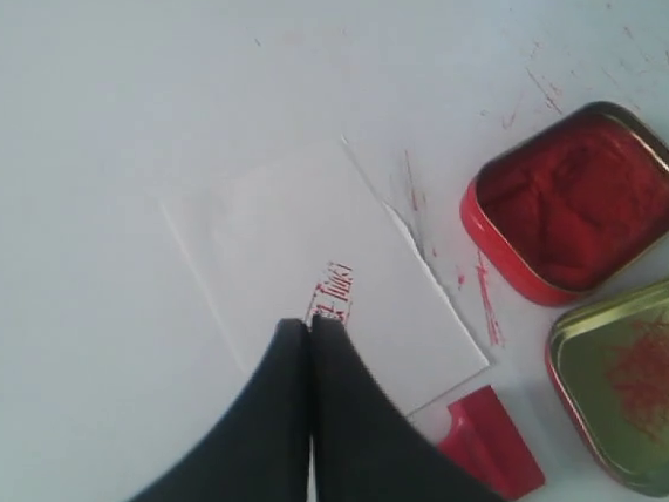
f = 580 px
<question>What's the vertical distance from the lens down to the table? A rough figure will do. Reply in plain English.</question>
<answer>The camera is at 25 centimeters.</answer>
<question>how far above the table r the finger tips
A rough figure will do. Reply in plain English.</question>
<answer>The drop is 13 centimeters.</answer>
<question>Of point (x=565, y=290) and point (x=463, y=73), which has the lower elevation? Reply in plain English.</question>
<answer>Point (x=463, y=73) is lower.</answer>
